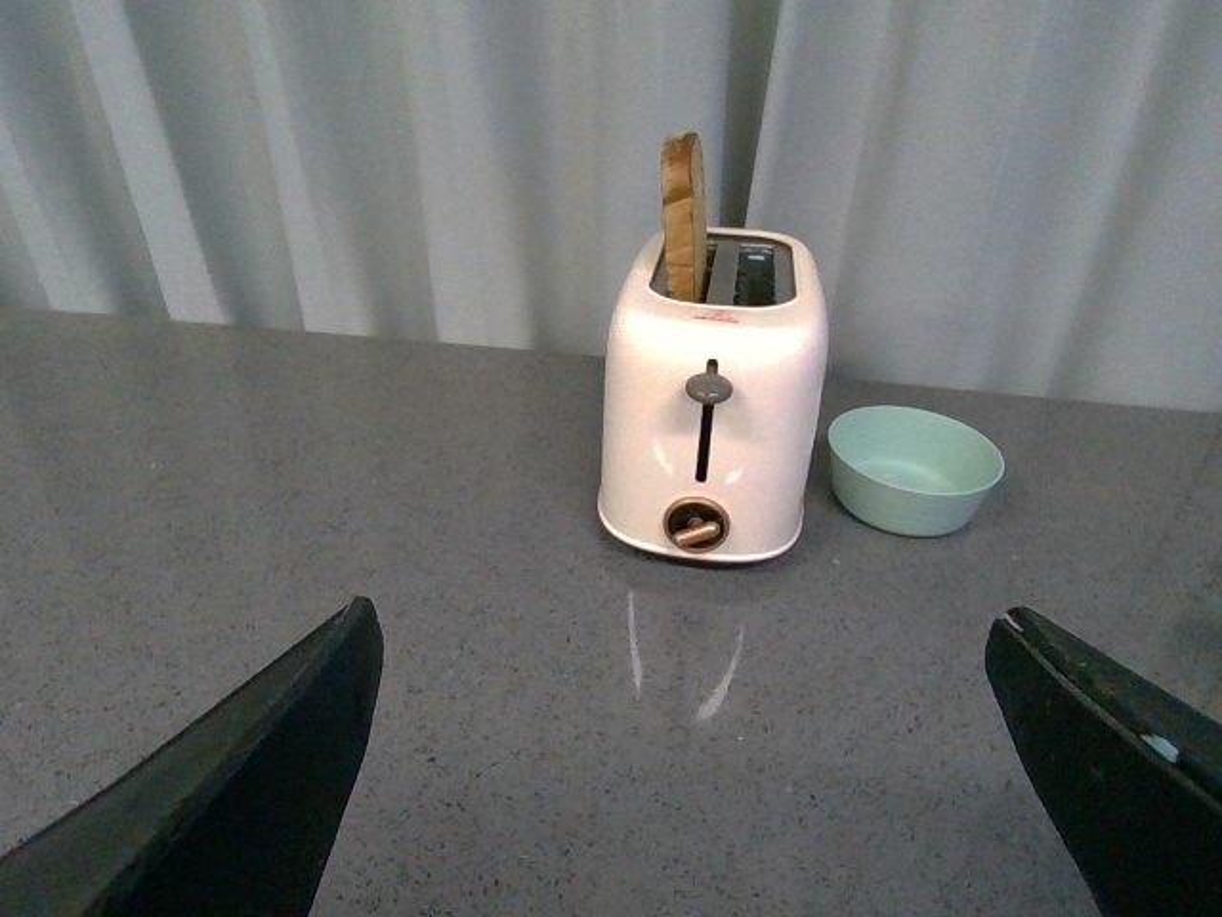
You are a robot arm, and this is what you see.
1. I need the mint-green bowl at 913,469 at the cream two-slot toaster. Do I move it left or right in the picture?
left
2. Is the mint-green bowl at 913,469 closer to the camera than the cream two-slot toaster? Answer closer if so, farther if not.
farther
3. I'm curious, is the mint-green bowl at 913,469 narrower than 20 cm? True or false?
True
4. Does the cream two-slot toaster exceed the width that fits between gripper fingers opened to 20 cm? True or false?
False
